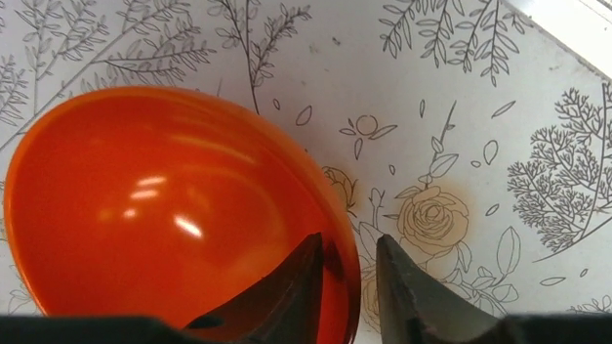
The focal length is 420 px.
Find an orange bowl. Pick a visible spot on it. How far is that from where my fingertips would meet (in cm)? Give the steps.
Where the fingertips would meet: at (349, 242), depth ≈ 14.9 cm
Orange bowl: at (167, 195), depth ≈ 15.1 cm
Forward = object depth − fingertip depth = 15.1 − 14.9 = 0.2 cm
Right of the fingertips ≈ -6.5 cm
Down from the fingertips ≈ -1.6 cm
Straight-line distance = √(forward² + right² + down²) = √(0.2² + (-6.5)² + (-1.6)²) = 6.7 cm
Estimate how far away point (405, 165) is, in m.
0.155
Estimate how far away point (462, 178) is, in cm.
15.2
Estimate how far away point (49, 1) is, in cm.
16.1
